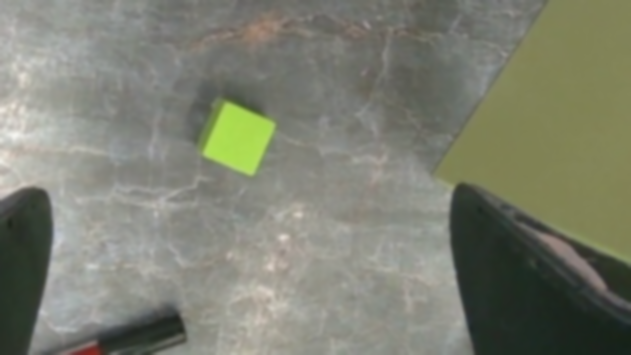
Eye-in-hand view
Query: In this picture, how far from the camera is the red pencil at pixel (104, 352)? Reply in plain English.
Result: Its depth is about 30.5 cm.
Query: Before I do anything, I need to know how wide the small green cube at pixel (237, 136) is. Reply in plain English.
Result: Somewhere near 2.8 cm.
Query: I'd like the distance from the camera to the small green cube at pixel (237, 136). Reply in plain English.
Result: It's 29.2 cm away.
